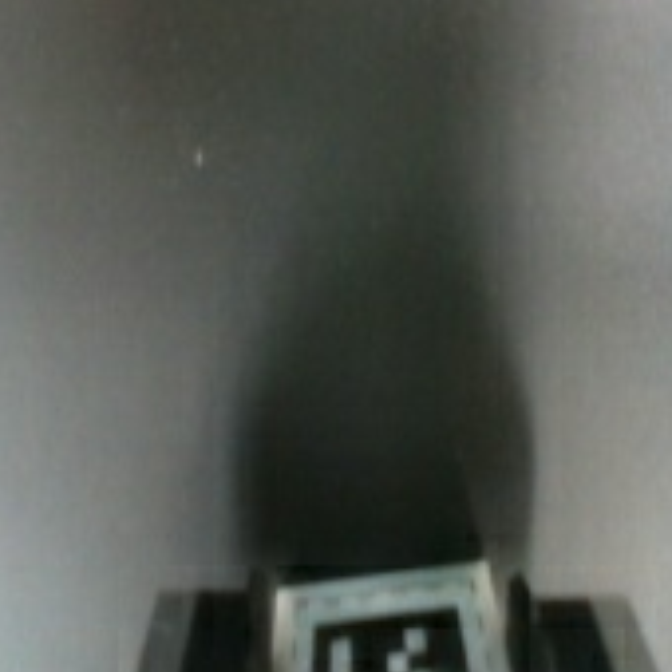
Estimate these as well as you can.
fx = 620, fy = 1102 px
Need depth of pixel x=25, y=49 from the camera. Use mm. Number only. 77
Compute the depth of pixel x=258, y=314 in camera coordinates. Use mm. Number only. 85
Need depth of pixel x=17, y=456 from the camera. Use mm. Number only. 88
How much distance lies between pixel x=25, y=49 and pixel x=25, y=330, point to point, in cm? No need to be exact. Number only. 2
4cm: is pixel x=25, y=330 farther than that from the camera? yes
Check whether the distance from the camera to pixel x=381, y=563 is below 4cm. no
